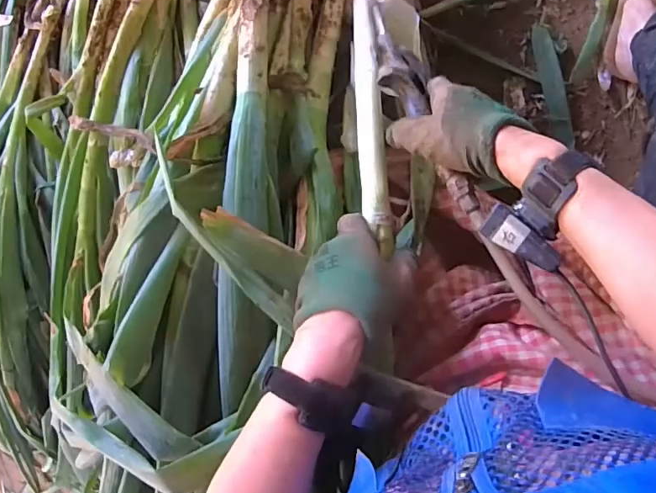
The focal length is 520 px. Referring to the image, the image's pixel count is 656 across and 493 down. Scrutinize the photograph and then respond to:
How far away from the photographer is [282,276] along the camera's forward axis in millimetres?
450

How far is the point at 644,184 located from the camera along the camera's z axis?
0.40 meters

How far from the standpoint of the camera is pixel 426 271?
1.759ft

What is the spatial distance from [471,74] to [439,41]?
0.08m

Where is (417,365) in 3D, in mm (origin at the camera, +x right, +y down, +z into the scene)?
(83, 111, 469)

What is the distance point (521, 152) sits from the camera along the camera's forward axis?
1.207ft

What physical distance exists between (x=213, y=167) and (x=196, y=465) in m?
0.28

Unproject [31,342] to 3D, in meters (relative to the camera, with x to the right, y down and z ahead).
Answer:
(-0.471, 0.140, 0.706)

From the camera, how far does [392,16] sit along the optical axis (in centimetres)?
56.9

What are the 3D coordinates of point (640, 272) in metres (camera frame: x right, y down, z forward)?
(0.210, 0.015, 0.304)

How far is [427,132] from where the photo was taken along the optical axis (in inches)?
16.46

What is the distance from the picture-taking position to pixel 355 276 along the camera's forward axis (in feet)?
1.28

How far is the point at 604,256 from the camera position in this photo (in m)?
0.33

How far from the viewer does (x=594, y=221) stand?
327 millimetres
